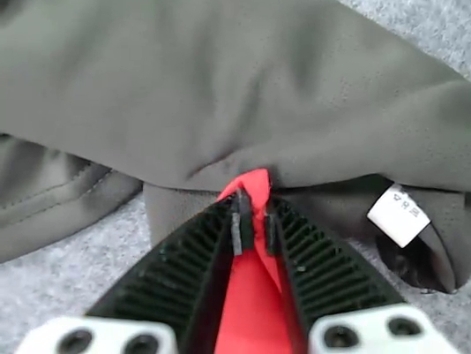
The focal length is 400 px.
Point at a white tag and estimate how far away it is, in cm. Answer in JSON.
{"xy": [394, 213], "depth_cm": 13.3}
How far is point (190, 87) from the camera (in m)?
0.141
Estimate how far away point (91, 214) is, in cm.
15.1
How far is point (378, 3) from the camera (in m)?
0.154
